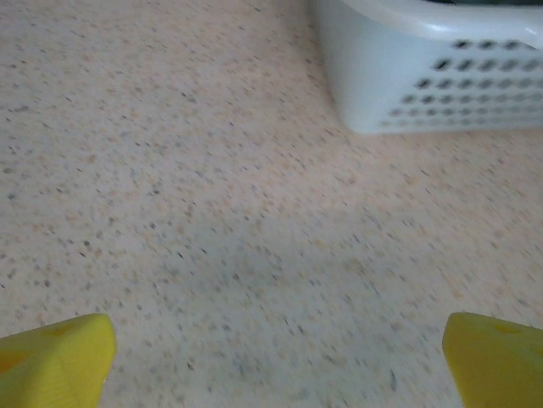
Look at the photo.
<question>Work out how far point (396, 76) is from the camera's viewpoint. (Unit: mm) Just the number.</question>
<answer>146</answer>
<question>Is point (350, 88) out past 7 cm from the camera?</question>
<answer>yes</answer>
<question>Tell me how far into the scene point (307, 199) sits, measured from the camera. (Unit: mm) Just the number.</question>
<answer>188</answer>
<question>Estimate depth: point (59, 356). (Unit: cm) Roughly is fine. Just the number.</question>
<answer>7</answer>
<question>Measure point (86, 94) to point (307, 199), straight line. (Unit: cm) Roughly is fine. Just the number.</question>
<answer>15</answer>
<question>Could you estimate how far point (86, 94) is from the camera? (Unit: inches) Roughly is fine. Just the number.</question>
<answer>8</answer>
